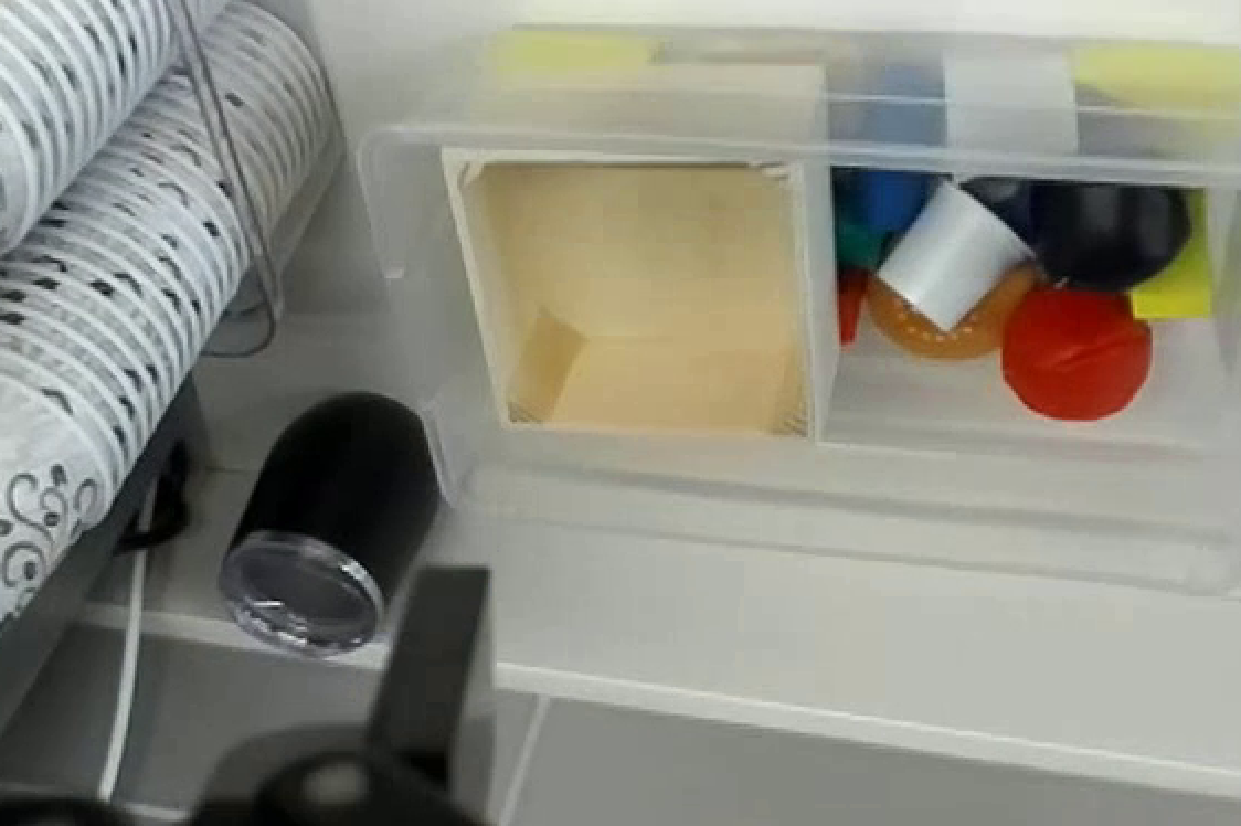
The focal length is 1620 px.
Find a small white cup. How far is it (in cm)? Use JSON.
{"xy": [961, 246], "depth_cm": 61.7}
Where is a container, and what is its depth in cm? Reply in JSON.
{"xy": [921, 462], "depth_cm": 77.1}
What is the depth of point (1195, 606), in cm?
78.3
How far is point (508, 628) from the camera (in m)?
0.835
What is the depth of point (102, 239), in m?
0.568
